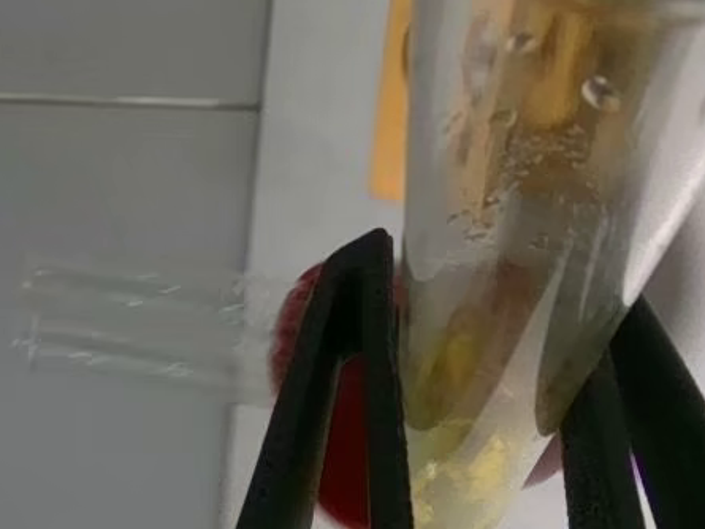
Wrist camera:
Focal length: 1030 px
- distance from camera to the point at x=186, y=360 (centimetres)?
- about 50.1 cm
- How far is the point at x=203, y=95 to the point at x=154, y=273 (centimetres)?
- about 8.4 cm
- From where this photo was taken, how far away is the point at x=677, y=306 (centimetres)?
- about 31.5 cm
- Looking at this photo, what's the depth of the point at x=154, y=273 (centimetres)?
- about 47.7 cm
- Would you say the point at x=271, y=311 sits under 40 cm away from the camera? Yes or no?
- no
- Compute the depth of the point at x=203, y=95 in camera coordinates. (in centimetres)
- about 46.5 cm
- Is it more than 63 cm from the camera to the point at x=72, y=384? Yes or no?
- no
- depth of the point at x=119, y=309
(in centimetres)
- about 47.0 cm
